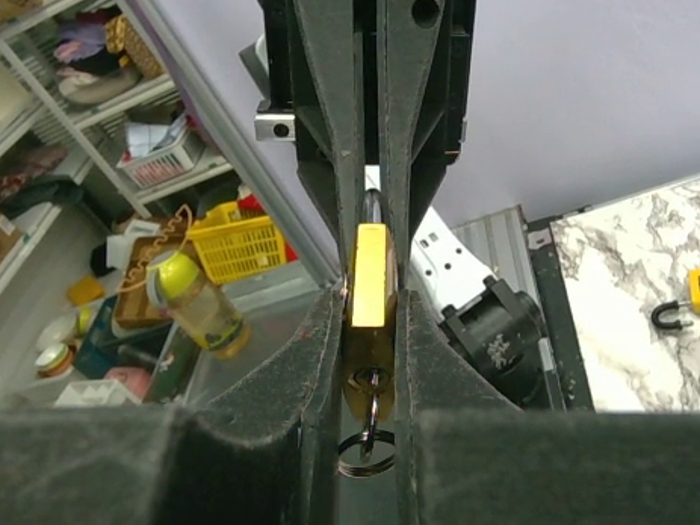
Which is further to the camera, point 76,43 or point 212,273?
point 76,43

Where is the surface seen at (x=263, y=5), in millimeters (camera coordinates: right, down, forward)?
(-28, -83, 189)

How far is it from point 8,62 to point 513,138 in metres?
2.174

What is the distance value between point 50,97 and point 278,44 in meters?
2.448

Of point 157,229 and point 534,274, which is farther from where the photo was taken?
point 157,229

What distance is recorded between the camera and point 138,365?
2144 mm

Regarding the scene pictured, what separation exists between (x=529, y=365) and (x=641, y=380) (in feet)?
0.357

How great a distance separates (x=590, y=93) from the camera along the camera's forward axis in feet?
2.269

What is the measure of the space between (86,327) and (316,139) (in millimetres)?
2436

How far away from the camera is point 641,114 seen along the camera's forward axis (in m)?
0.702

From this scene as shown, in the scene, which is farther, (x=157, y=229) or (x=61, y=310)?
(x=61, y=310)

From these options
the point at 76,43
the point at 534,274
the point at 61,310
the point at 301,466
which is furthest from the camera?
the point at 61,310

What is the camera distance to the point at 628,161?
74.9cm

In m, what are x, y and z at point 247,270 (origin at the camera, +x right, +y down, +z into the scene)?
(-0.343, 0.023, 2.050)

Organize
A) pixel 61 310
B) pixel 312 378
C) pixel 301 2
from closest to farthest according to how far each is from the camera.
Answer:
pixel 312 378 → pixel 301 2 → pixel 61 310

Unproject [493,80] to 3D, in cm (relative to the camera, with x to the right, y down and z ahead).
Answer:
(17.4, -22.0, 69.7)

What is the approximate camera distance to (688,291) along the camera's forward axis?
23.60 inches

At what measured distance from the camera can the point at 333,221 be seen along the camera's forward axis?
0.194 m

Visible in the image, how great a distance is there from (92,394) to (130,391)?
0.363 ft

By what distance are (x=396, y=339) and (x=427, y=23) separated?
99 millimetres

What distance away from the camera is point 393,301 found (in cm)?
13.2

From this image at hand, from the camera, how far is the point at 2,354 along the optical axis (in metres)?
2.429

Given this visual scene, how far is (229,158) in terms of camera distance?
755 mm
